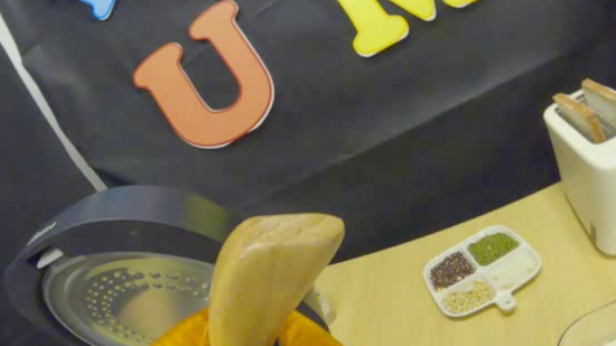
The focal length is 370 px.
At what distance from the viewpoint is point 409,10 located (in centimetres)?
60.8

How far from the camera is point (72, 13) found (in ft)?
2.293

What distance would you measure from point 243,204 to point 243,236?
0.707 m

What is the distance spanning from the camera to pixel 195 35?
2.239 feet

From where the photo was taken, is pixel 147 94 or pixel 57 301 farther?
pixel 147 94

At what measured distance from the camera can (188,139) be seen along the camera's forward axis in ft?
2.502

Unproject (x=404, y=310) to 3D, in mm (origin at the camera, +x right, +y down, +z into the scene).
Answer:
(162, 242, 516)

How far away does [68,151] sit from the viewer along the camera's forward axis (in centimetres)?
83.7

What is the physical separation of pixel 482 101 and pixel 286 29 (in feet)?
1.363

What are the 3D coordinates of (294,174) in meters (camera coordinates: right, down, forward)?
(-0.029, 0.003, 0.752)

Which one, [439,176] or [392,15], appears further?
[439,176]

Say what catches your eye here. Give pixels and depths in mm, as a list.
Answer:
- wooden spoon (262, 291): 95 mm

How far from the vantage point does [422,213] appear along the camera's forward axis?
2.396 ft

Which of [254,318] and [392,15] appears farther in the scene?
[392,15]

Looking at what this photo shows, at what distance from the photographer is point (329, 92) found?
687 mm

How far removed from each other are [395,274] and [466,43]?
0.501 m

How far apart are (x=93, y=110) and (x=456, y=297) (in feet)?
2.968

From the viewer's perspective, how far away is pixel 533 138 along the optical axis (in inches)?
24.64
